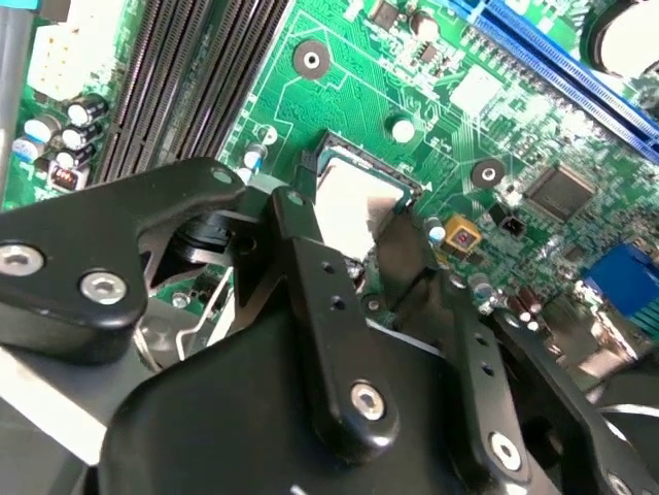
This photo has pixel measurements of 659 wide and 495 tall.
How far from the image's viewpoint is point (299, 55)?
0.420 feet

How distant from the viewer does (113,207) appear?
0.081m

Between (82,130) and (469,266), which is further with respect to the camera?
(469,266)

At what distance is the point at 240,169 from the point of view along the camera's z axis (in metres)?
0.146

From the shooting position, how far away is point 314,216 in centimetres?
11.0

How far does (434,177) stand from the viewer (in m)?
0.151

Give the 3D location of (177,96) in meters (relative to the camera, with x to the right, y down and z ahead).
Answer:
(-0.050, -0.049, 0.134)

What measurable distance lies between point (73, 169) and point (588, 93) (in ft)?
0.569

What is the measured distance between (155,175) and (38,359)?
0.047 metres

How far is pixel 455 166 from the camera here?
148 millimetres

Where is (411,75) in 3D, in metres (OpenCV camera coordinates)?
(0.027, -0.055, 0.131)

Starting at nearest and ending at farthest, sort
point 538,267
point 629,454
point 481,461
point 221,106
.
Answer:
point 481,461
point 629,454
point 221,106
point 538,267

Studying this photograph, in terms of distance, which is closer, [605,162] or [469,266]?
[605,162]

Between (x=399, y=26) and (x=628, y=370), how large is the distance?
0.130m

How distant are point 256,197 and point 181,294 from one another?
0.087 m

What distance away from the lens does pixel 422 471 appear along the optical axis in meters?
0.068

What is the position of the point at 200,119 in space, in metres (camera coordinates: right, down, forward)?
(-0.043, -0.042, 0.135)

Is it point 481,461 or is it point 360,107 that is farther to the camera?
point 360,107

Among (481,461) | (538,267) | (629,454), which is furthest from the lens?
(538,267)

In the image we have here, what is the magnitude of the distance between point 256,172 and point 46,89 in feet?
0.226

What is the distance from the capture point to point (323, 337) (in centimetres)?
7.3

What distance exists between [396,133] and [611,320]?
12.5 centimetres

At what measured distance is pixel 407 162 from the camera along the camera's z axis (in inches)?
5.81
